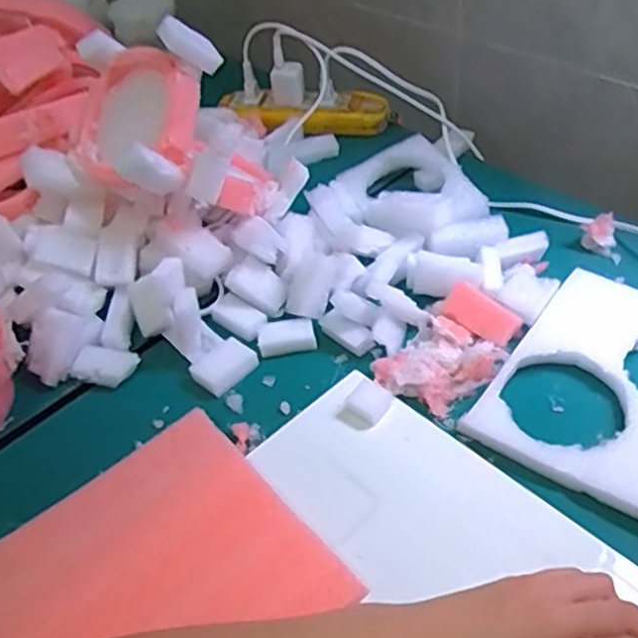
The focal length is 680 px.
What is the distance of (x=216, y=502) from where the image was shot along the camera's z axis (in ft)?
1.33

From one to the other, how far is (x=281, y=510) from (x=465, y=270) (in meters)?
0.24

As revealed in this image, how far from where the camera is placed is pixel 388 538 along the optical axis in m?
0.39

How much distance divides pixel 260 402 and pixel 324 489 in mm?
94

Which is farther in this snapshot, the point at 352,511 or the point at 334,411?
the point at 334,411

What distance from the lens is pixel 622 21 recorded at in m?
0.66

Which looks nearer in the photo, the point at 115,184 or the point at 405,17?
the point at 115,184

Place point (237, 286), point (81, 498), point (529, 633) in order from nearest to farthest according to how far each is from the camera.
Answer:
1. point (529, 633)
2. point (81, 498)
3. point (237, 286)

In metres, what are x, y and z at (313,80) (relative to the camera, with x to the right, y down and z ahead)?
(-0.005, -0.243, 0.733)

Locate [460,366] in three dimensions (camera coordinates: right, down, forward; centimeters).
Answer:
(9.9, 3.4, 47.3)

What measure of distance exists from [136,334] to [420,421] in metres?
0.24

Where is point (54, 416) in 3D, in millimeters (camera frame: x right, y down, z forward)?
(-196, 74, 509)

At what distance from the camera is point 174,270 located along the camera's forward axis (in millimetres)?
526

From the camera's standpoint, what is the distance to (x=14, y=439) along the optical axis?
499mm

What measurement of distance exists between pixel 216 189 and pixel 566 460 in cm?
31.8

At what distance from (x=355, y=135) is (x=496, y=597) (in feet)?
1.74

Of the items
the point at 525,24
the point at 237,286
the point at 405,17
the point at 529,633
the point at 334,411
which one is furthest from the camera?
the point at 405,17

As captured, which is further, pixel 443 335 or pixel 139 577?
pixel 443 335

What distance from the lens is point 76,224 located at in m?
0.57

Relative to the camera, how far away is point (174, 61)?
0.52 m

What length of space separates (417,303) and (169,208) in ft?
0.71

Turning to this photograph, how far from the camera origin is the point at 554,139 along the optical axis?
0.78m

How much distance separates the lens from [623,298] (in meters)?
0.50
